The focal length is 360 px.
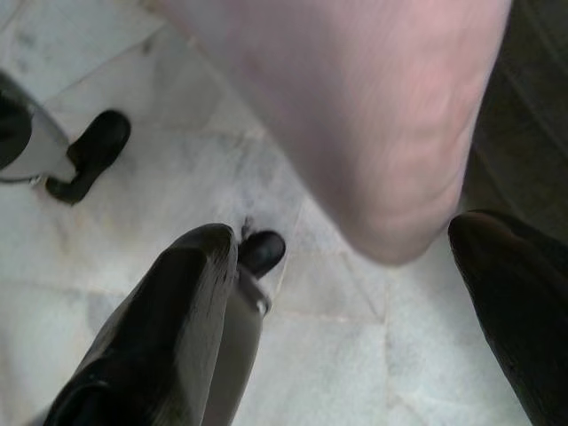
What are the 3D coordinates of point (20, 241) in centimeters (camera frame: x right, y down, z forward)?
(-47.2, 7.0, 64.6)

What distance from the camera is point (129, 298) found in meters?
0.068

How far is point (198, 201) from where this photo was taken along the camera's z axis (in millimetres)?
643

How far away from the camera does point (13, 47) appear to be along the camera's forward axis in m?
0.682

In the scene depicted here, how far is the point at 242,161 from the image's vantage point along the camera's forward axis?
2.139 ft

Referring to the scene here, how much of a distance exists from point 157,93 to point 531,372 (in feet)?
2.284

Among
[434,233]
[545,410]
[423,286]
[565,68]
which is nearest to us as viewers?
[545,410]

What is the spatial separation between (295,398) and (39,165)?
1.735 feet

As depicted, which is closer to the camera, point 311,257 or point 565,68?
point 565,68

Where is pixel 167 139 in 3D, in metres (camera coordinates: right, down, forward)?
(-0.212, -0.118, 0.662)

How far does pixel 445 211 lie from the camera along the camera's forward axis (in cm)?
9.5

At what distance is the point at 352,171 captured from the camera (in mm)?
90

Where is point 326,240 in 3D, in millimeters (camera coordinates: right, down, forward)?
(74, 62, 605)

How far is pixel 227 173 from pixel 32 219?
1.181 ft

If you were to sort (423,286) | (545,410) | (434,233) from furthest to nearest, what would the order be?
(423,286) → (434,233) → (545,410)

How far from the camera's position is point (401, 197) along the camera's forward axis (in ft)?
0.298

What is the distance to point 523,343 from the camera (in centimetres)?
7.0

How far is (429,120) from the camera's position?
80mm

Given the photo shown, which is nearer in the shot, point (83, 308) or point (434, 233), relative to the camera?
point (434, 233)

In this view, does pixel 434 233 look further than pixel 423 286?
No

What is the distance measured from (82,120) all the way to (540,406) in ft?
2.485

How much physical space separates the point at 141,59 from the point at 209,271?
0.697 m

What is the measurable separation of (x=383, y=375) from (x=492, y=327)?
587mm
